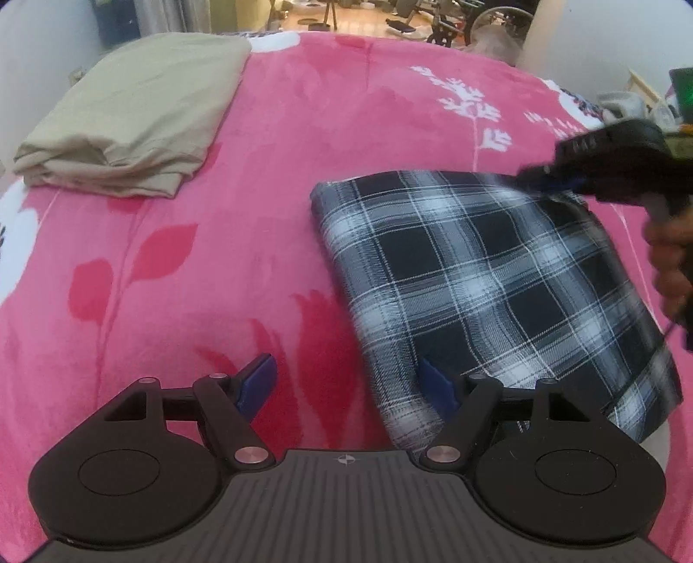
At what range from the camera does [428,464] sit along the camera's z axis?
0.199 feet

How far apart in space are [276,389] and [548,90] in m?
0.555

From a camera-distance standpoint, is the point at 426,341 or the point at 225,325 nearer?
the point at 426,341

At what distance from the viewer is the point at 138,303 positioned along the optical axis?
6.65 inches

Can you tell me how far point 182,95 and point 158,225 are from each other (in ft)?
0.427

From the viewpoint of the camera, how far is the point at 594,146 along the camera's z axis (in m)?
0.139

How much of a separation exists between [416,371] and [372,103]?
0.261 metres

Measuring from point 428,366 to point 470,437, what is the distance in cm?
5.7

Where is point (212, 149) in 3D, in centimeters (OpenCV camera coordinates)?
(-11.3, -11.4, 23.8)

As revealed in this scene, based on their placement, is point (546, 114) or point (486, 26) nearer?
point (546, 114)

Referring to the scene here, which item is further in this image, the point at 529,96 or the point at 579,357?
the point at 529,96

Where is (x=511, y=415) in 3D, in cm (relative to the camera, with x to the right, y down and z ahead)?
(4.8, 3.8, 8.3)

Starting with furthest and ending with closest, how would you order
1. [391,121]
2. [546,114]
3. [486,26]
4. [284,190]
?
[486,26] → [546,114] → [391,121] → [284,190]

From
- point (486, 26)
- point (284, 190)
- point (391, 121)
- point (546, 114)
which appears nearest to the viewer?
point (284, 190)

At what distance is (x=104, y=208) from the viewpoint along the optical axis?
0.200 meters

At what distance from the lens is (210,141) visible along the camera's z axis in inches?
9.16

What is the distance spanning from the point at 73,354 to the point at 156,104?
209mm

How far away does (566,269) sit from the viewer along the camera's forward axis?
0.165 m

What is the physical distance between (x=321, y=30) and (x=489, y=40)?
95.7 cm

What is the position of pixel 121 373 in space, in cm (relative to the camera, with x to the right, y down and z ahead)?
(-12.8, 4.9, 14.7)

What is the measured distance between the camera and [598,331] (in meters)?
0.147

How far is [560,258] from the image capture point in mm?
168

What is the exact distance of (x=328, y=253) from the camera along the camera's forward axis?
0.650ft
